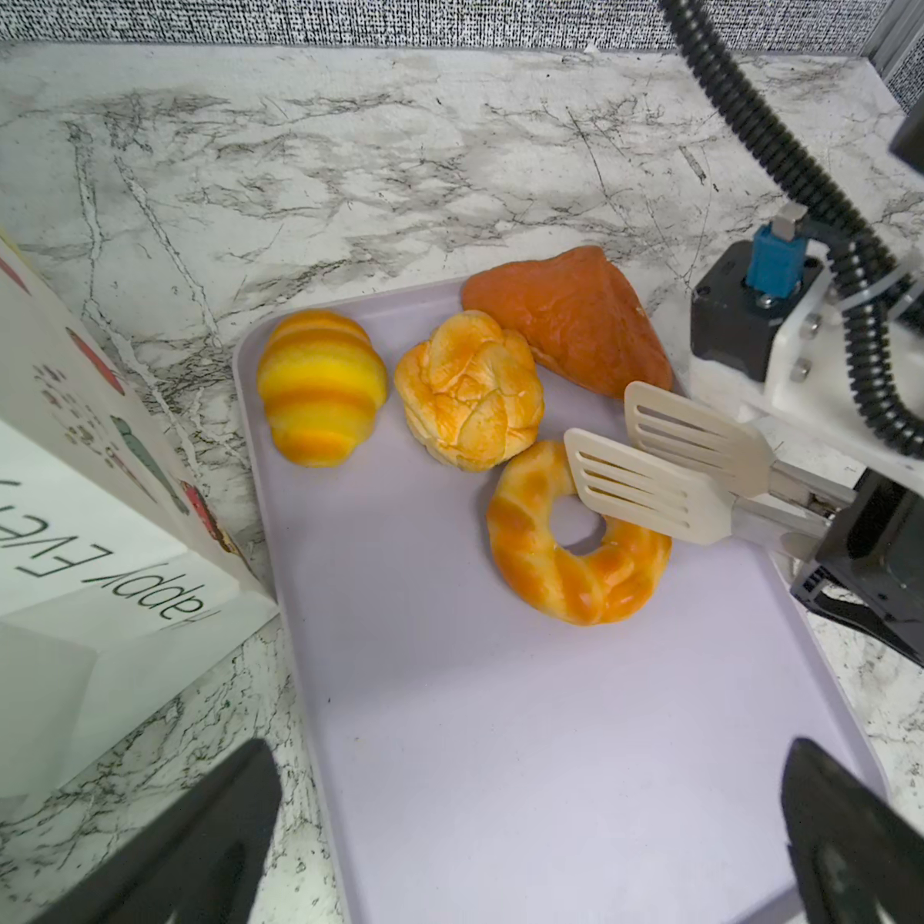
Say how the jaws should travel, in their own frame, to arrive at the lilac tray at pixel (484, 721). 1.8 centimeters left, 13.3 centimeters down and 11.9 centimeters forward
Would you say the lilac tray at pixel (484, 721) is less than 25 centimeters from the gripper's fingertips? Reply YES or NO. YES
